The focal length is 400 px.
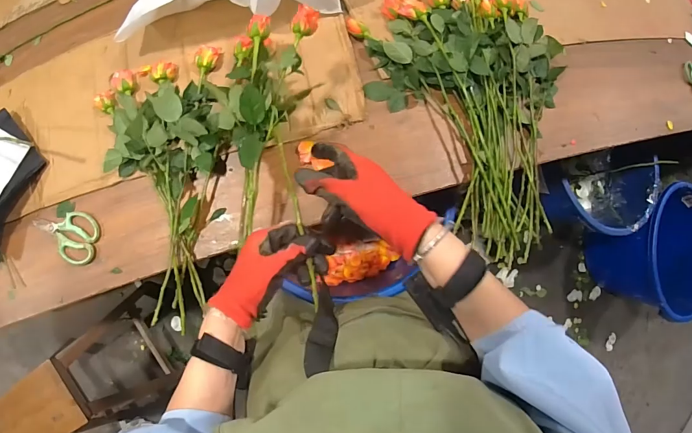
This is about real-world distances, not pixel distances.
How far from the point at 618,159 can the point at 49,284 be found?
1544 millimetres

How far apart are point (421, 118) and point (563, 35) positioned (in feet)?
1.340

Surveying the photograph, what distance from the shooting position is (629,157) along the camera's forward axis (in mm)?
1027

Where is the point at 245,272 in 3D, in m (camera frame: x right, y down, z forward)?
(-0.114, 0.063, 0.439)

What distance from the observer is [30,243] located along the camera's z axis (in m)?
0.575

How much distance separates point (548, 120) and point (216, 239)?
2.099 ft

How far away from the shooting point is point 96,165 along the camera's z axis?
600 mm

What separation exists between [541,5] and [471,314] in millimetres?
699

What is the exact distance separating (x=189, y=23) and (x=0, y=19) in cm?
54.5

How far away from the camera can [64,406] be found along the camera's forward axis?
64.9 cm

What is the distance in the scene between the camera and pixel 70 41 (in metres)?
0.610

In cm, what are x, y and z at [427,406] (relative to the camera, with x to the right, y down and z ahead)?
(6.8, 14.3, 27.8)

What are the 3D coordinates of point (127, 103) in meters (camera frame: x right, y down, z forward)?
(-0.356, -0.204, 0.581)

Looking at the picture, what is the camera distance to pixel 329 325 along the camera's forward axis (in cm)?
44.0

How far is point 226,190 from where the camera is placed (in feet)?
2.059

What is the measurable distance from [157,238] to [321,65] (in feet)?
1.308

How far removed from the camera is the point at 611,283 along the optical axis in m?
1.371

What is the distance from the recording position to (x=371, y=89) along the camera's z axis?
0.651 metres
